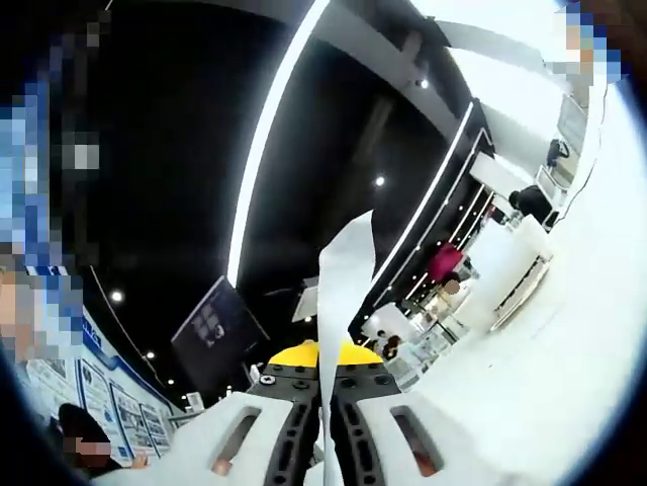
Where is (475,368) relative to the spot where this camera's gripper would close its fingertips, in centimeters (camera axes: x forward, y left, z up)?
(23.6, -36.4, -24.7)

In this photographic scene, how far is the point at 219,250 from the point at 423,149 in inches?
133.24

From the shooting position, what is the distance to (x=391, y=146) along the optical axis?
267.8 cm

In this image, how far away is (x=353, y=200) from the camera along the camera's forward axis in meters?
2.989

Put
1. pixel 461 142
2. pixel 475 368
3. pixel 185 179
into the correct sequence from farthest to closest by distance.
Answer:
pixel 461 142 → pixel 185 179 → pixel 475 368

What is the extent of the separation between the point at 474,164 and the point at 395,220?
2941 mm

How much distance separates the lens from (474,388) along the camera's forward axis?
0.273 m

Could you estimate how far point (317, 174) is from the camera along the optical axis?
8.004ft

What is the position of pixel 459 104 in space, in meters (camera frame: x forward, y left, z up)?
(2.705, -2.512, 2.620)

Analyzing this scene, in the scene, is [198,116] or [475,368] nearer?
[475,368]

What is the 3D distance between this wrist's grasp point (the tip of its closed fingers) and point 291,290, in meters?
3.430

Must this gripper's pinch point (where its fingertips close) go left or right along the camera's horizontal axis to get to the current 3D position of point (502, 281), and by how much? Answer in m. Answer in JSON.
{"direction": "right", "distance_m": 0.546}

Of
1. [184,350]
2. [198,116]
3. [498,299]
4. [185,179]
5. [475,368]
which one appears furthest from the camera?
[185,179]

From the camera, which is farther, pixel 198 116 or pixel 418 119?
pixel 418 119

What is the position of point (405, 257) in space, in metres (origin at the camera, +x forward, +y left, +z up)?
(5.085, -2.054, -0.291)

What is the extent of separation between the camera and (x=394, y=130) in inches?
98.76

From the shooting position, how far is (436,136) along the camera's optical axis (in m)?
2.959

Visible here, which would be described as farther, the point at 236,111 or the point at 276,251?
the point at 276,251

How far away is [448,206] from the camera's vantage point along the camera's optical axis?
4.715m

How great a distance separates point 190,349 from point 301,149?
6.798ft

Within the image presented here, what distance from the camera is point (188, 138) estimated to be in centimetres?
140.2

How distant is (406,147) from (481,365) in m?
3.176

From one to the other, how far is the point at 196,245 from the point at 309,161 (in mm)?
1589

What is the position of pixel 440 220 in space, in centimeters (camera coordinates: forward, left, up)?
(490.1, -299.5, 66.7)

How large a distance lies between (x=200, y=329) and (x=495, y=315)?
1.210 meters

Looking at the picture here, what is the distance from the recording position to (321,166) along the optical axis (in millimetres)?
2393

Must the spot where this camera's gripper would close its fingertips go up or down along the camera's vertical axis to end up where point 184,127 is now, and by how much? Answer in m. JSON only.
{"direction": "up", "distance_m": 1.064}
